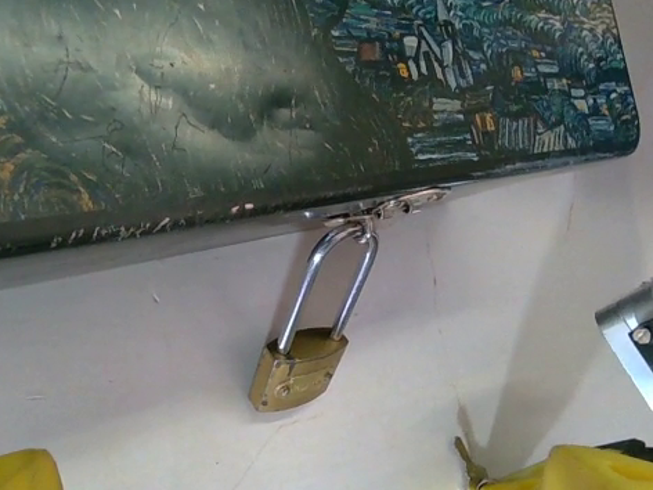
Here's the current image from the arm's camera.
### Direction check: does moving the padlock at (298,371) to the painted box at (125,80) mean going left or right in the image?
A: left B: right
A

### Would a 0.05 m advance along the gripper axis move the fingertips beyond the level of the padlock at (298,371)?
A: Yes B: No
B

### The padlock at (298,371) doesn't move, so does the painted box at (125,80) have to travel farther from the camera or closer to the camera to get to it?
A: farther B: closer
A

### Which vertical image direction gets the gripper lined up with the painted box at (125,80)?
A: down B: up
B

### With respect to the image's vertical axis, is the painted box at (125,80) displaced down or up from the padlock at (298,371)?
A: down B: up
B

